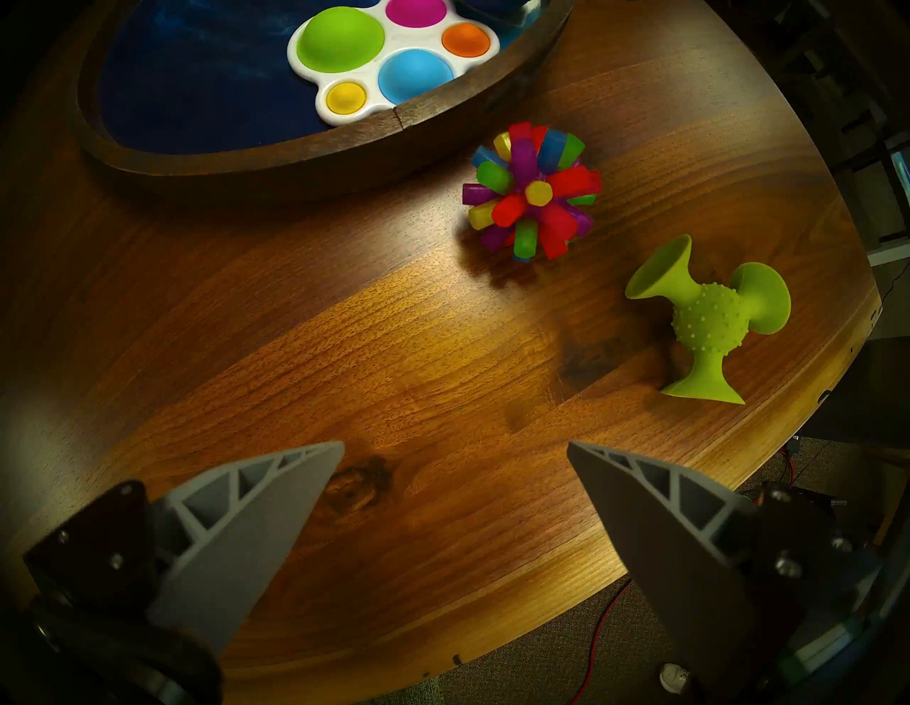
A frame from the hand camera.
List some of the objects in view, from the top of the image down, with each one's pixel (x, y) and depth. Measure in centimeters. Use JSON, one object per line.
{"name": "white pop bubble toy", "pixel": [362, 62], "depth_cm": 19.5}
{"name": "multicolored spiky ball", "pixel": [528, 192], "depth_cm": 15.5}
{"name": "green suction cup toy", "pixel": [711, 321], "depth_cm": 18.8}

